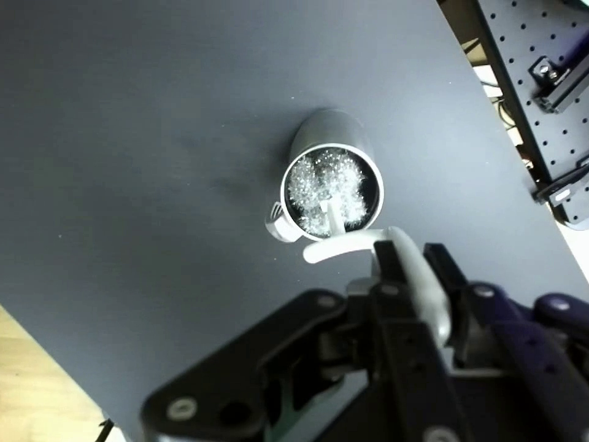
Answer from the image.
camera-to-surface at [458, 372] distance	10 centimetres
the surface at [304, 90] distance from viewpoint	57 centimetres
dist the surface at [162, 326] to the surface at [145, 296]	5 centimetres
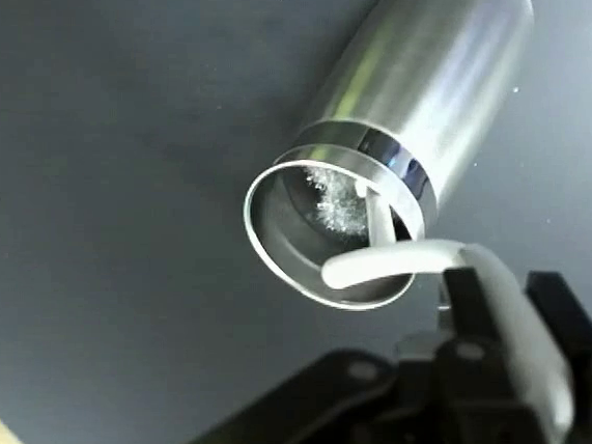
camera-to-brush seen at [527, 341] distance	13 centimetres
the surface at [164, 403] distance from viewpoint	62 centimetres
dist the brush seen at [527, 341] to the surface at [61, 202]	50 centimetres
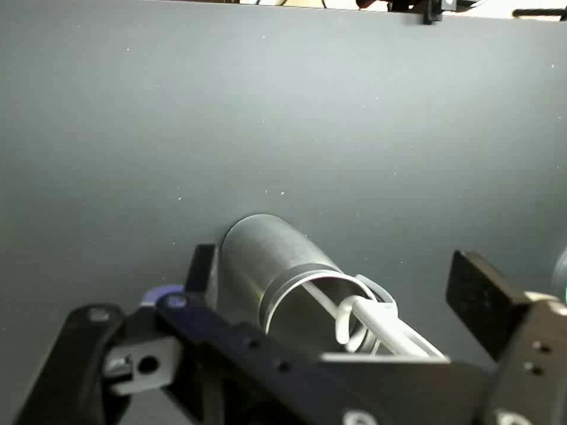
camera-to-surface at [319, 201] distance	53 centimetres
the surface at [170, 126] distance from viewpoint	47 centimetres
dist the surface at [125, 245] to the surface at [351, 126]	30 centimetres
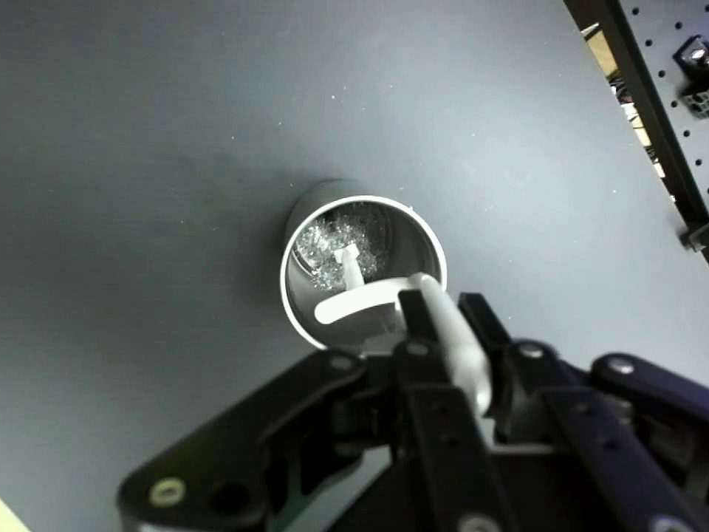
camera-to-surface at [645, 214] distance	52 centimetres
the surface at [472, 111] distance from viewpoint	49 centimetres
dist the surface at [566, 431] to the surface at [645, 214]	49 centimetres
